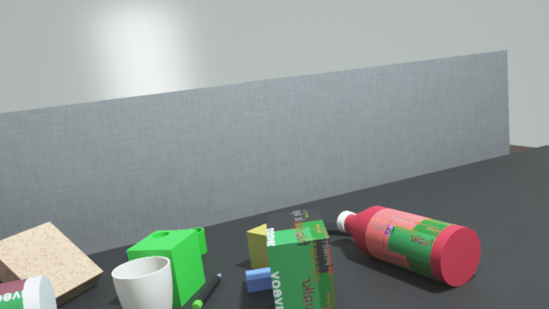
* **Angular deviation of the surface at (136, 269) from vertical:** 3°
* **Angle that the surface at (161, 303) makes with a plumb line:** 9°
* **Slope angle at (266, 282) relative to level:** 90°
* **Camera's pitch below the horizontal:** 9°
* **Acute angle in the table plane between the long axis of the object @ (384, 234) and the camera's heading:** 29°
